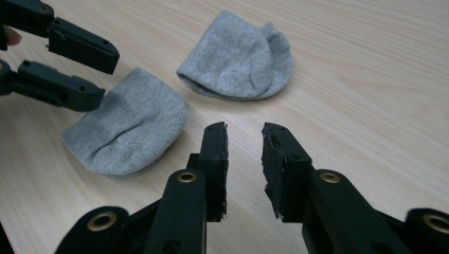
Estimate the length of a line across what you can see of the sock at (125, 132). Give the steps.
True size ≈ 7.3 cm
Edges: (86, 167), (173, 91)
Size in the image = √((173 - 86)² + (167 - 91)²) = 116 px
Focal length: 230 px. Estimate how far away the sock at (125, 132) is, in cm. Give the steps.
Depth = focal length · true size / size in the image = 230 · 7.3 / 116 = 14.5 cm
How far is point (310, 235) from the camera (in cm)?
7.0
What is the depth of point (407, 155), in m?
0.151
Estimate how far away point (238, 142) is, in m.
0.164
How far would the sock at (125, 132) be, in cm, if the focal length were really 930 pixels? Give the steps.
Depth = focal length · true size / size in the image = 930 · 7.3 / 116 = 58.5 cm
